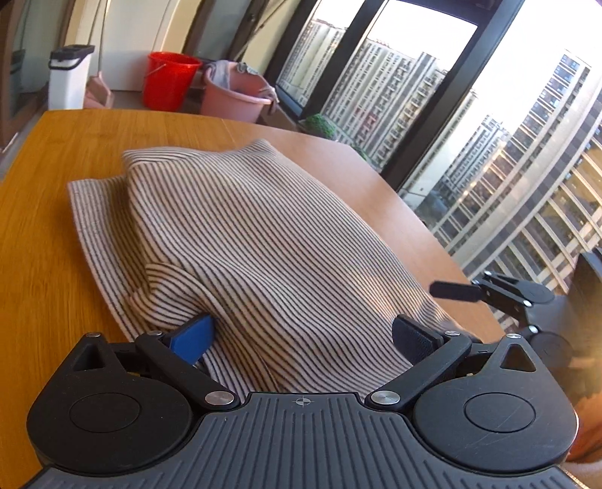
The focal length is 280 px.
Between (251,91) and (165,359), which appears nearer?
(165,359)

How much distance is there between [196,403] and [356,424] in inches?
1.52

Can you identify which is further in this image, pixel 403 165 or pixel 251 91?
pixel 251 91

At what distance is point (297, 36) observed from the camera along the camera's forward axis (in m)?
1.54

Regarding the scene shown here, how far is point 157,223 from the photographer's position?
0.15 metres

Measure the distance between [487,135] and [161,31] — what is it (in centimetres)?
185.5

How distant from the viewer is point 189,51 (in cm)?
142.3

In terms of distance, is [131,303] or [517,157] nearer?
[131,303]

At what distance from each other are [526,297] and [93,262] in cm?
33.4

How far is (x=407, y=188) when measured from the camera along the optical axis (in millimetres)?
1029

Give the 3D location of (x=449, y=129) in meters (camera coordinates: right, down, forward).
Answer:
(0.539, -0.435, 0.854)

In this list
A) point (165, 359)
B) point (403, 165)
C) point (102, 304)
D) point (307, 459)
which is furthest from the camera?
point (403, 165)

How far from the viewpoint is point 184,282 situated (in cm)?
13.7

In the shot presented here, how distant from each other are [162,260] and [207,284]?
29 mm

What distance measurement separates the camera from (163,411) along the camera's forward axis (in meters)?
0.05

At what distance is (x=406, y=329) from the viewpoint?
0.390 ft

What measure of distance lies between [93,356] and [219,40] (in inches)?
81.42

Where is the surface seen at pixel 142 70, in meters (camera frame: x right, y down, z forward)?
(-1.031, -1.154, 1.328)

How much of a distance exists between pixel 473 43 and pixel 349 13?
905mm

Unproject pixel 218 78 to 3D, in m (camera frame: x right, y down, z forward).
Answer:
(-0.492, -1.012, 1.403)

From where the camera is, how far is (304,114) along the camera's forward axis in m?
1.46

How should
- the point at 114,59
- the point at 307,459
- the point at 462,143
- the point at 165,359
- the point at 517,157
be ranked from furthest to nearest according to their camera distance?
1. the point at 114,59
2. the point at 462,143
3. the point at 517,157
4. the point at 165,359
5. the point at 307,459

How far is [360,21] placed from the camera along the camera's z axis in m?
1.06
